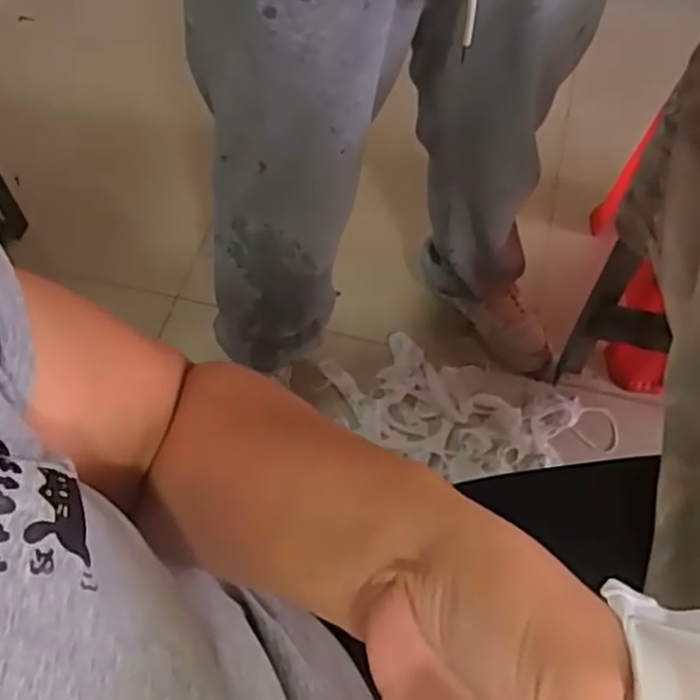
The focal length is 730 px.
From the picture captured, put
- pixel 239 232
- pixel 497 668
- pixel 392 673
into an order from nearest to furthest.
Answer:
pixel 497 668 < pixel 392 673 < pixel 239 232

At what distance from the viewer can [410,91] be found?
105.7 centimetres

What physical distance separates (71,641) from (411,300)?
1.186 metres

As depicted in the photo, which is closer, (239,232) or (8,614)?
(8,614)

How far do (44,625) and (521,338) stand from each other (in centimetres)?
106.9

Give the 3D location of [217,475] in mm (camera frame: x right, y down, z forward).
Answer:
(-57, 53, 313)

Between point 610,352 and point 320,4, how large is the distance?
864 millimetres

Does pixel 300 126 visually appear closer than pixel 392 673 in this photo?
No

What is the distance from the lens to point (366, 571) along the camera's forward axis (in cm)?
23.3

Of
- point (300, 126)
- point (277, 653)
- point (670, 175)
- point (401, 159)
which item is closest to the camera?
point (277, 653)

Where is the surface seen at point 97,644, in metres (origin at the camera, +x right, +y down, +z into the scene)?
(-0.072, 0.083, 0.209)

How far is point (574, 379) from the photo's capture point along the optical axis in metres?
1.228

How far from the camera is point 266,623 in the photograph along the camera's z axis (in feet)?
1.222

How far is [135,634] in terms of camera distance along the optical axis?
221mm

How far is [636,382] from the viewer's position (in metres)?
1.218

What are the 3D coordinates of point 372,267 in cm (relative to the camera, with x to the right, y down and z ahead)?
(3.8, -15.4, 133.9)

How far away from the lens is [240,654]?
1.070 feet

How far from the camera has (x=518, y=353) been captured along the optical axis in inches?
47.90

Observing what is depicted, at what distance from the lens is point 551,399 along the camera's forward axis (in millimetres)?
1212

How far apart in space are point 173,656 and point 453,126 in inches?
25.01

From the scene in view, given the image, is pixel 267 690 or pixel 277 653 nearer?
pixel 267 690

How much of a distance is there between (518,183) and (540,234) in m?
0.586

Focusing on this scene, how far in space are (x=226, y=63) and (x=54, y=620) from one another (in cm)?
49.6
